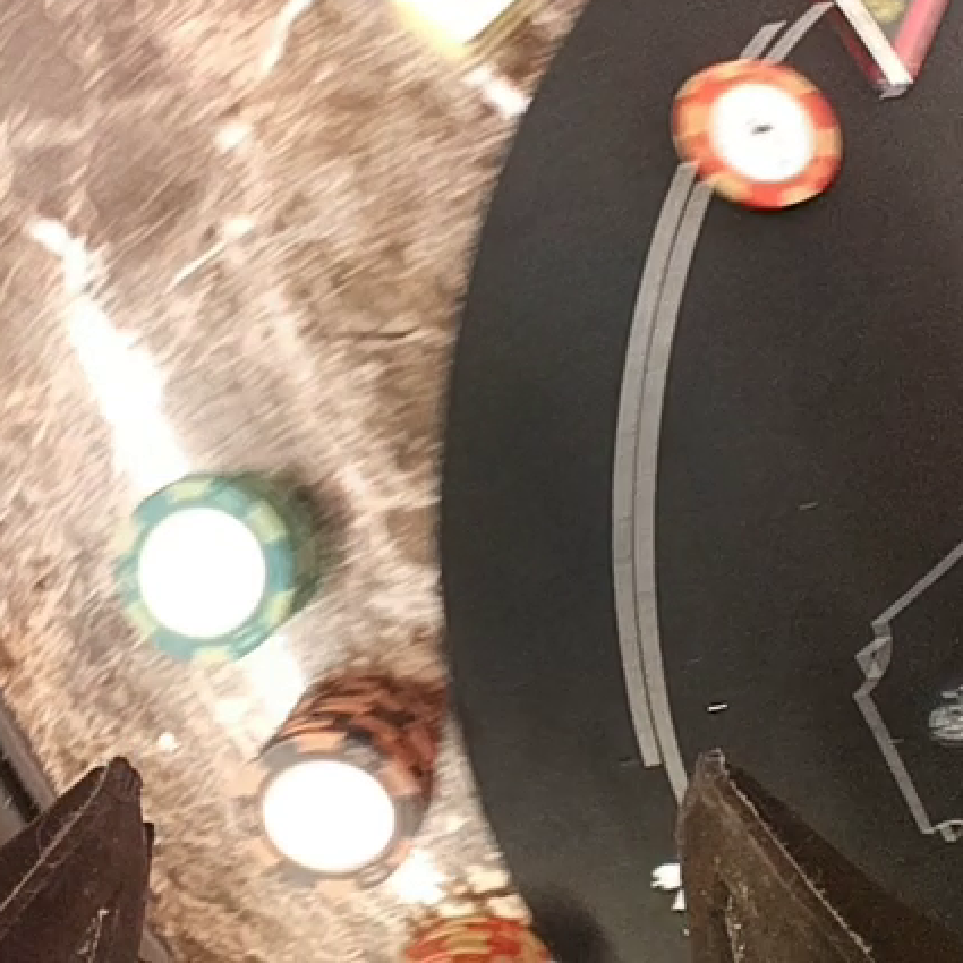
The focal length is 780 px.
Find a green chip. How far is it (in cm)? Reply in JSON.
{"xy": [218, 549], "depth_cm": 15.8}
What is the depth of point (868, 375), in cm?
17.8
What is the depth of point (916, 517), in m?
0.175
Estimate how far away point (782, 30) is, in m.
0.182
